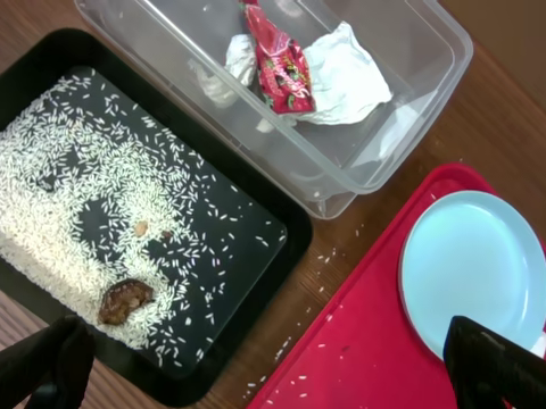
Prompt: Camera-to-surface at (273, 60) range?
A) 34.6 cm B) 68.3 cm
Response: A) 34.6 cm

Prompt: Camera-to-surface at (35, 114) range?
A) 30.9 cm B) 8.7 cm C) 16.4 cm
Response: A) 30.9 cm

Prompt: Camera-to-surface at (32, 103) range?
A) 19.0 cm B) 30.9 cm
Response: B) 30.9 cm

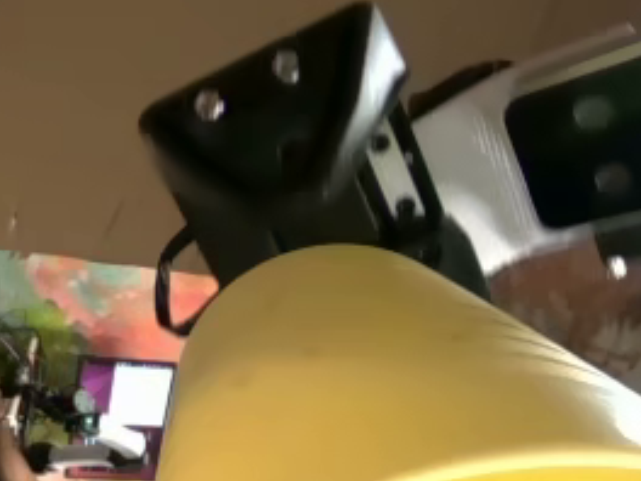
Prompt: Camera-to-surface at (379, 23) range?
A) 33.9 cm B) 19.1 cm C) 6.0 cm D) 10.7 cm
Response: B) 19.1 cm

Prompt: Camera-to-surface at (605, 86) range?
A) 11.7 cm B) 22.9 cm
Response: B) 22.9 cm

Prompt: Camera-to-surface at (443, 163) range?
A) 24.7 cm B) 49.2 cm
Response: A) 24.7 cm

